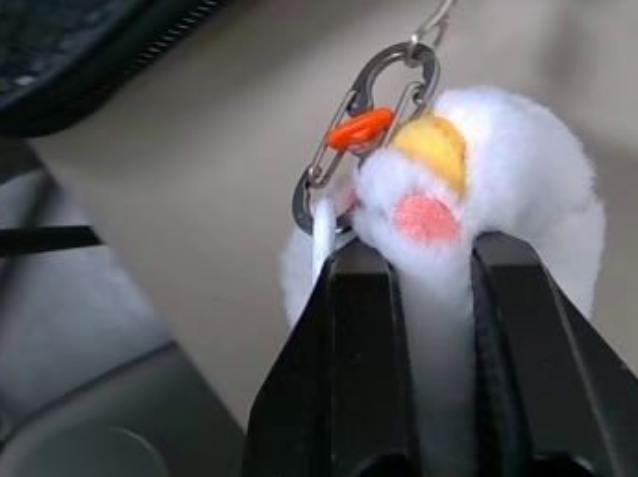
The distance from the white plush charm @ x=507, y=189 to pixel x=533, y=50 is 5.6 centimetres.
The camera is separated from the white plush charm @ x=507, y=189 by 8.9 centimetres.
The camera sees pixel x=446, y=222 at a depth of 8.3 centimetres.
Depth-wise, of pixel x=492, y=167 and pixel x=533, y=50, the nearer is pixel x=492, y=167.
